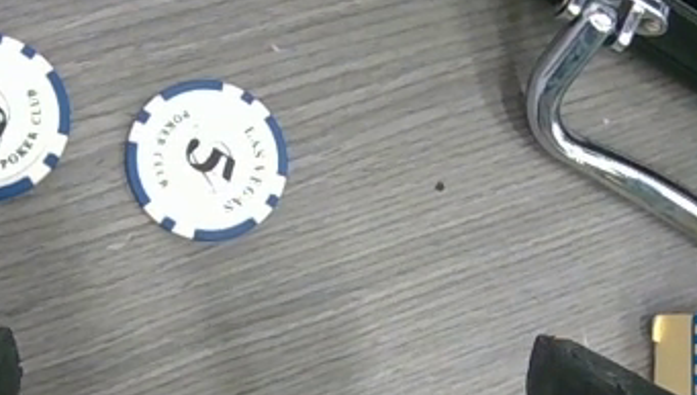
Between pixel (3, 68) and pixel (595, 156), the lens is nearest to pixel (3, 68).
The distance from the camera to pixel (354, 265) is 22.7 centimeters.
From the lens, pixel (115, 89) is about 21.5 centimeters away.
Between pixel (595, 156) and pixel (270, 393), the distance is 10.8 centimeters.
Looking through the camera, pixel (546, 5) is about 25.7 centimeters away.
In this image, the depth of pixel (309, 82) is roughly 23.1 centimeters.
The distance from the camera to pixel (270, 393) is 21.5 centimeters.
